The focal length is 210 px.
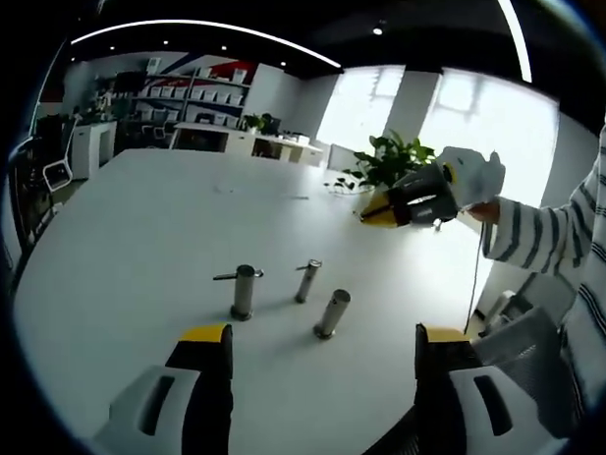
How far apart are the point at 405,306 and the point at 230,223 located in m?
0.360

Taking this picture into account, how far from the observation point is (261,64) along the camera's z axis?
4051 mm

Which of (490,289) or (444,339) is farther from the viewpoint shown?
(490,289)

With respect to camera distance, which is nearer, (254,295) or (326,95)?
(254,295)

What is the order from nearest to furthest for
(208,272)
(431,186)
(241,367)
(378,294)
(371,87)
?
1. (241,367)
2. (431,186)
3. (208,272)
4. (378,294)
5. (371,87)

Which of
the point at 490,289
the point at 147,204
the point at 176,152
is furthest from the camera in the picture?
the point at 490,289

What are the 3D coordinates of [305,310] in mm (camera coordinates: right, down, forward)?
(3, 107, 254)

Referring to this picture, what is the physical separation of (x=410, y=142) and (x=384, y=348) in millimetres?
2824

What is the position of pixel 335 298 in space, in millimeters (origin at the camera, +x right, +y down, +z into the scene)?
(32, 70, 196)

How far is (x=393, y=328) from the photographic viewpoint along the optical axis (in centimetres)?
25.4

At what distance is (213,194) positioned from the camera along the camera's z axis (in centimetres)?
49.8

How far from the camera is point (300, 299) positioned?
0.263 meters

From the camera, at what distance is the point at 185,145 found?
4101mm

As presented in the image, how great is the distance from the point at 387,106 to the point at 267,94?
328.0cm

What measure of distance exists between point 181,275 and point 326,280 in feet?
0.720

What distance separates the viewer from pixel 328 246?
42.6 cm

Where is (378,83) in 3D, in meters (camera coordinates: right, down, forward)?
(1.260, -2.567, 2.829)

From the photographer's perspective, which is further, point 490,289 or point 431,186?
point 490,289

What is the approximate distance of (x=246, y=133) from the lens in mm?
2643

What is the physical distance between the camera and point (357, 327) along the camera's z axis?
24.5 cm

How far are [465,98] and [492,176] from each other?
2840 mm

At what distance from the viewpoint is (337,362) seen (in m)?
0.192

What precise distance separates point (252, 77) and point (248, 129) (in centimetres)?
250.8
